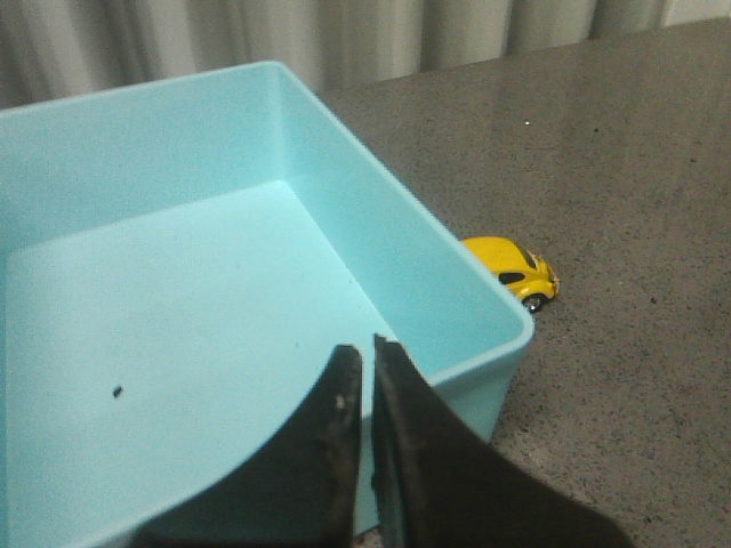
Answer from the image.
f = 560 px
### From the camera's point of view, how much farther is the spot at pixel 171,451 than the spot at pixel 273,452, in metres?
approximately 0.222 metres

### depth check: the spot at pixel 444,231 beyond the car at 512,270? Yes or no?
no

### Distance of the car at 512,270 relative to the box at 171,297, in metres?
approximately 0.223 metres

